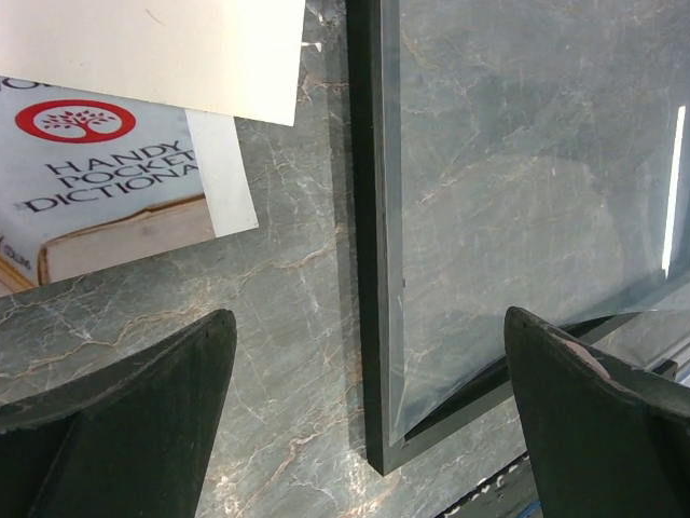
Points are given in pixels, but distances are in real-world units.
Going straight from point 229,182 to point 410,81 covers 9.8 centimetres.
The front-to-back separation from point 229,182 back to point 334,260 is 3.9 centimetres.
Of point 72,78 and point 247,291, the lower depth value goes to point 72,78.
Point 23,248 has a depth from the camera of 14.2 centimetres.
Along the camera's viewing axis, point 179,48 is 15.3 centimetres out.
The segment joining point 179,48 and point 334,260 has a length of 10.2 centimetres.
Point 410,81 is at a depth of 21.1 centimetres.
